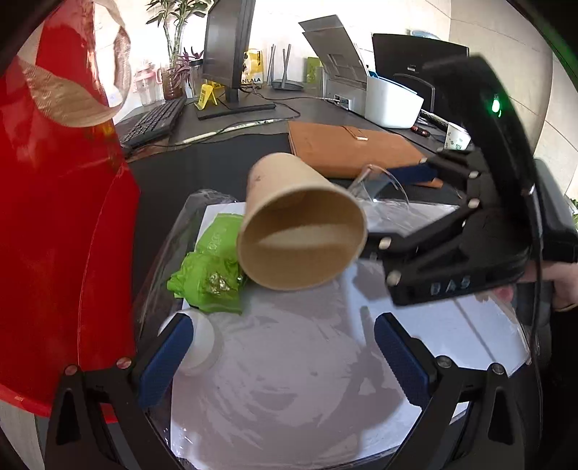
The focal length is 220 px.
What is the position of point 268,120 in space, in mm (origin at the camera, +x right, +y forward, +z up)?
(-34, 407, 273)

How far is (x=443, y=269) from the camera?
8.6 centimetres

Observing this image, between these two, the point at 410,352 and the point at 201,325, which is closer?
the point at 410,352

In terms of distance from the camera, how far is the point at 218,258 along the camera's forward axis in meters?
0.137

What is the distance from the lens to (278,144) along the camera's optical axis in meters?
0.317

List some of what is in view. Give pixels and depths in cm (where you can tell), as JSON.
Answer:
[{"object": "small white bottle", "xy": [202, 344], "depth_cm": 10.9}, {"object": "keyboard", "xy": [155, 121], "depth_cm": 39.1}, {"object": "brown leather notebook", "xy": [350, 148], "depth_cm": 26.3}, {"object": "tan paper cup", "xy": [302, 224], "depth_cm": 17.4}, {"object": "red gift bag", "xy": [61, 224]}, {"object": "clear plastic dome lid", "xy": [379, 188]}]

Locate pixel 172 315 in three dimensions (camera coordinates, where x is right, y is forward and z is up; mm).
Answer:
(-75, 131, -43)

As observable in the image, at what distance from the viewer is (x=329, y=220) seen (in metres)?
0.159

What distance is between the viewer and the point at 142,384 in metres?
0.055

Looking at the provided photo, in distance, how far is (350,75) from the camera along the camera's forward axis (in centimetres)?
45.3

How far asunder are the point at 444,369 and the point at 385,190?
22.3 centimetres

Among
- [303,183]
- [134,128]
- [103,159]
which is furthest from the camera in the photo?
[134,128]

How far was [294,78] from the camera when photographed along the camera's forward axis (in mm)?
1036

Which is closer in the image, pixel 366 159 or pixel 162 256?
pixel 162 256

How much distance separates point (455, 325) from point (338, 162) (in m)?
0.206

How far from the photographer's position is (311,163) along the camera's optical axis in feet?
0.767

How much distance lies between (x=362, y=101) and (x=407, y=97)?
127mm

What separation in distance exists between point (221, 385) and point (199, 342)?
2.8 centimetres
